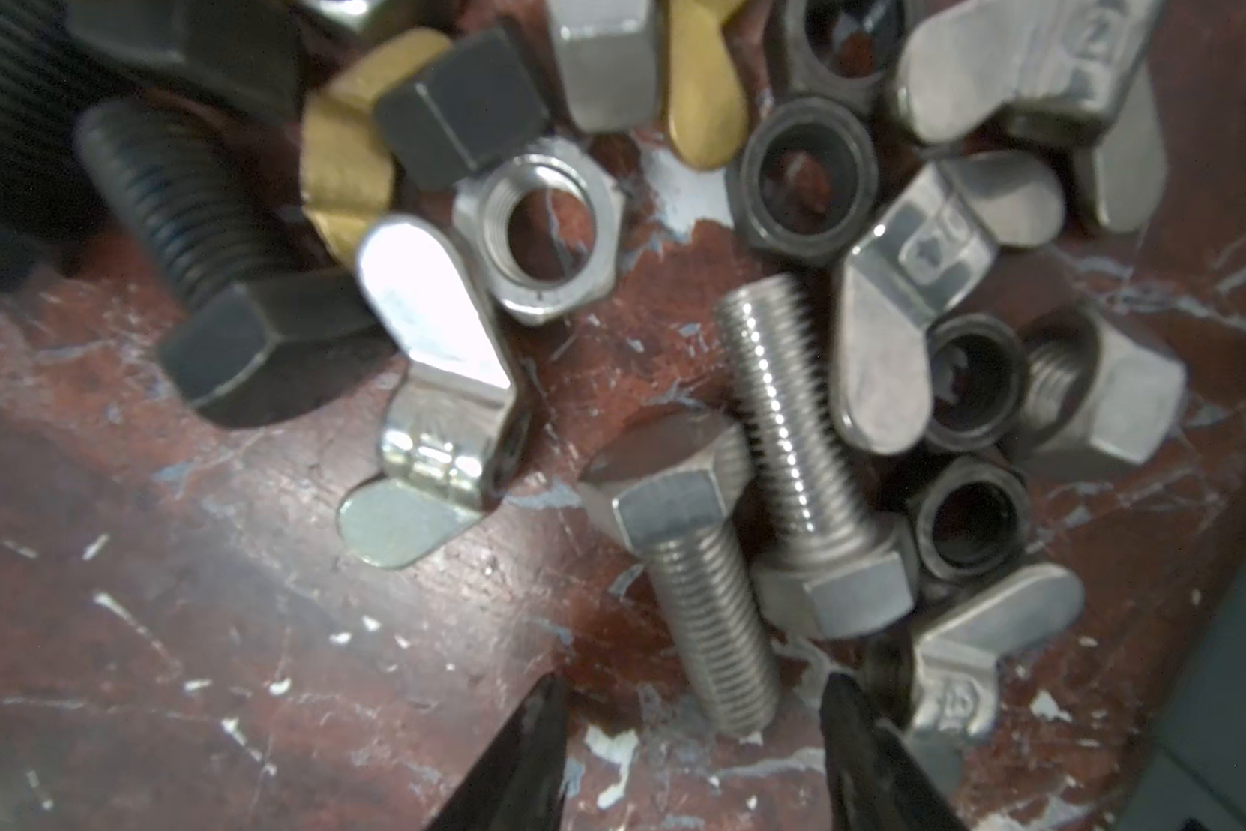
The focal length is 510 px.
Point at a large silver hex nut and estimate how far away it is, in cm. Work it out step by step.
Position in the image: (1104, 374)
Endpoints: (1085, 479), (1112, 314)
Span in the image = sqrt((1112 - 1085)^2 + (479 - 314)^2) = 167 px
Actual span: about 2.3 cm
Distance from the camera = focal length * actual span / span in the image = 510 * 2.3 / 167 = 7.0 cm
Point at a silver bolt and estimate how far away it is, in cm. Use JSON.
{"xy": [834, 580], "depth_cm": 7.4}
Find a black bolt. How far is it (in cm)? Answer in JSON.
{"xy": [280, 340], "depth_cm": 6.2}
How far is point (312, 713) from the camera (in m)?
0.09
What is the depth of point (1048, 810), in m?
0.11
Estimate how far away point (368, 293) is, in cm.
7.0
